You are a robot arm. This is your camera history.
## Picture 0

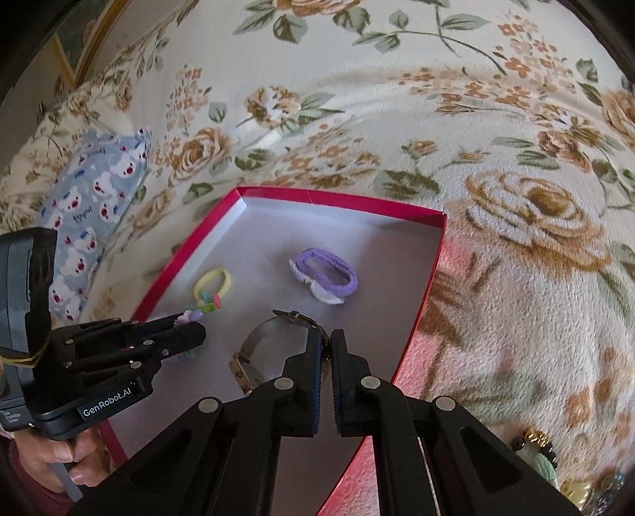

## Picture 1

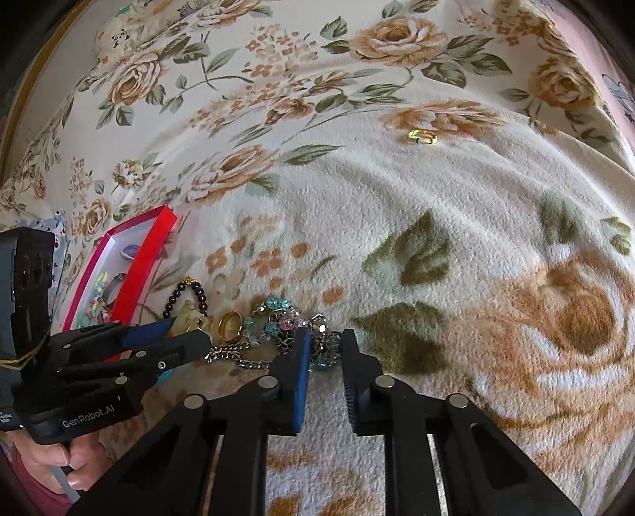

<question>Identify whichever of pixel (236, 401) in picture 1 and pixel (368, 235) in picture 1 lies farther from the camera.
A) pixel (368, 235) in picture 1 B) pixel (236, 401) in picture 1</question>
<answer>A</answer>
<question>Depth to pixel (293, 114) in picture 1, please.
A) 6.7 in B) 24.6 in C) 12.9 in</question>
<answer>C</answer>
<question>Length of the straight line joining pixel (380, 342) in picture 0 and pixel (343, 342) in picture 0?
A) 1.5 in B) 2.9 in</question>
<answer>A</answer>
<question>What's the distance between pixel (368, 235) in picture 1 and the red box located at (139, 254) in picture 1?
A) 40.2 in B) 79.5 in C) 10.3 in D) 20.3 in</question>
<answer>C</answer>
